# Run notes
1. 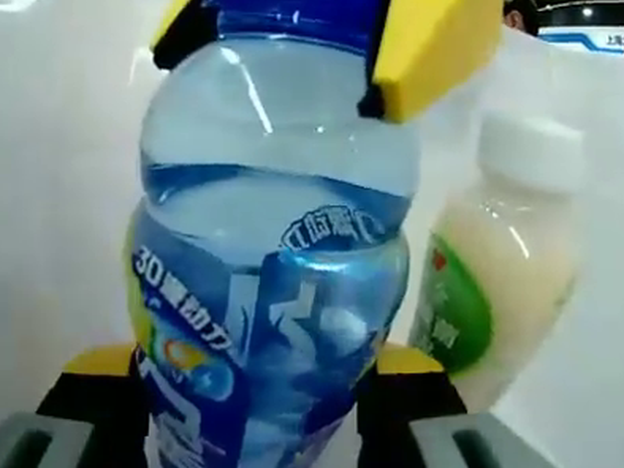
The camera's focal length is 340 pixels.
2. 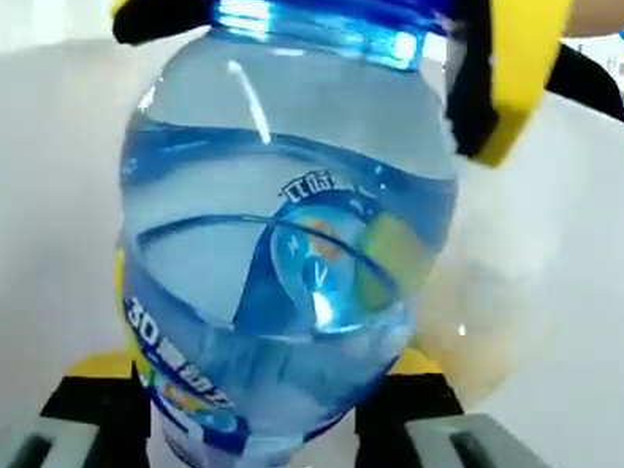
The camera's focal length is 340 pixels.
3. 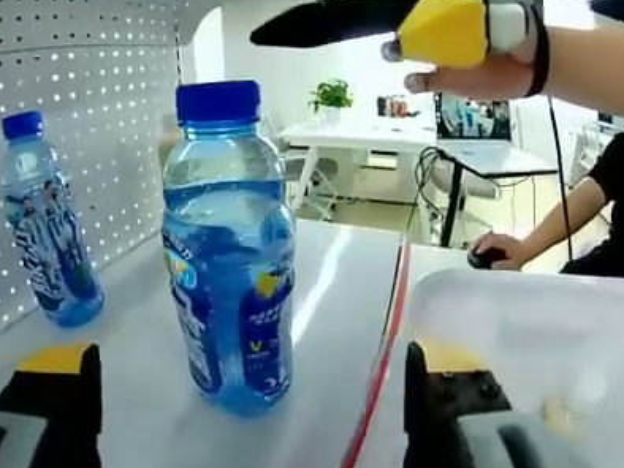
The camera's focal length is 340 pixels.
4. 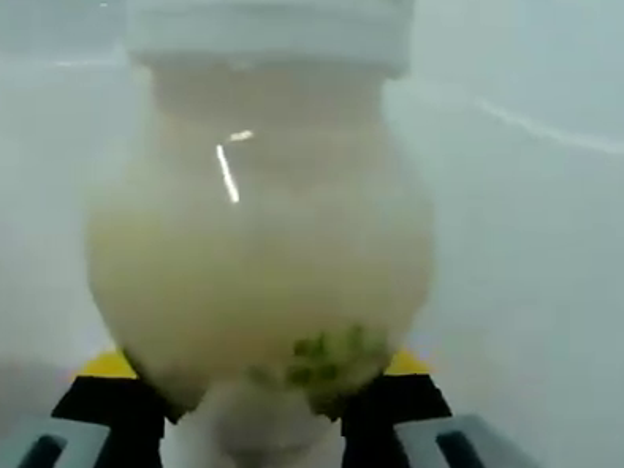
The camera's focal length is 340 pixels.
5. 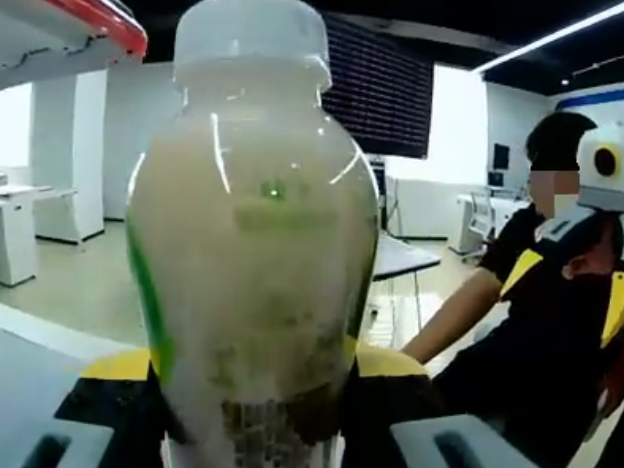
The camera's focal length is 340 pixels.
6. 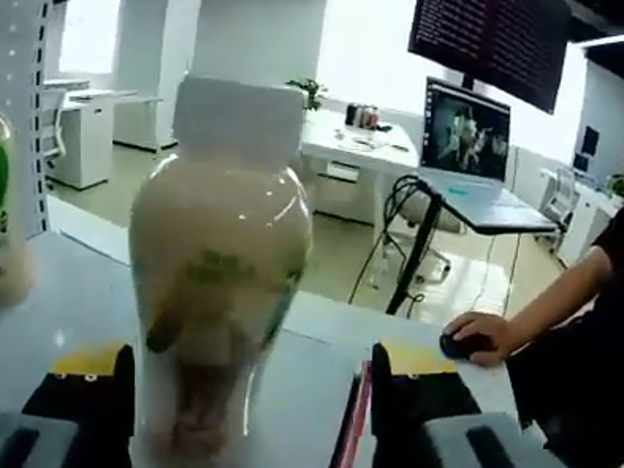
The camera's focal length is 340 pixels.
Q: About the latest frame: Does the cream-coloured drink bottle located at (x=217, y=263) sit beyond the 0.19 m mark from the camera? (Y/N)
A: N
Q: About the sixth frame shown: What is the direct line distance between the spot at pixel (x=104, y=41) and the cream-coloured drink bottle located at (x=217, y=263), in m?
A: 5.208 m
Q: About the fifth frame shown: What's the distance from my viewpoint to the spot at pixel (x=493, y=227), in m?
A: 3.418 m
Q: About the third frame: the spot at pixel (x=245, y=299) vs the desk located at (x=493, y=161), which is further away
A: the desk located at (x=493, y=161)
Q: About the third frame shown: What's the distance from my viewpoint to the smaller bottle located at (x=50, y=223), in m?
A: 0.215 m
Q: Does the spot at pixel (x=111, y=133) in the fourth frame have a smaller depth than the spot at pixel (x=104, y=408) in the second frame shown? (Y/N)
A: N
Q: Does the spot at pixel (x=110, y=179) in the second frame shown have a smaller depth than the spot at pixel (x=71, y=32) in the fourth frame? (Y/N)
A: N
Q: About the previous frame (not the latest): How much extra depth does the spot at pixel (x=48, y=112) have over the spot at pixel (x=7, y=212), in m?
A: 1.027 m
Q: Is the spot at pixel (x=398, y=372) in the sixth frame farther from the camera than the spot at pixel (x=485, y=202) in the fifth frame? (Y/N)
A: N
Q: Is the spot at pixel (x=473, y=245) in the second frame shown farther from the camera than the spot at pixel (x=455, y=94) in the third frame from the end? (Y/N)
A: Y
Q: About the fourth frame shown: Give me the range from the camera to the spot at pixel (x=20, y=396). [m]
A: 0.098 m
